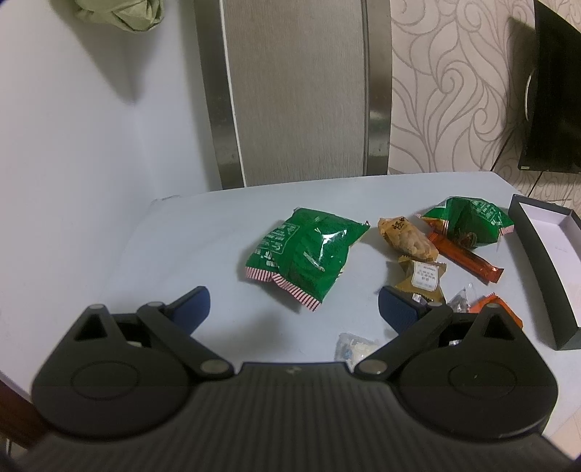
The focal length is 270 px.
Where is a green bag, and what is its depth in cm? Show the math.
Position in the image: (303, 254)
Endpoints: (274, 229), (341, 271)
Apparent span = sqrt((341 - 274)^2 + (271 - 229)^2) = 79 px
Physical span ≈ 8.6 cm
Depth = focal length * physical span / apparent span = 270 * 8.6 / 79 = 29.4 cm
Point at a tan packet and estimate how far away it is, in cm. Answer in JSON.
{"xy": [398, 231], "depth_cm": 31.5}
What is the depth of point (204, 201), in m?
0.482
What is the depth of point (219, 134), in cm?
52.9
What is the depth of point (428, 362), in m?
0.057
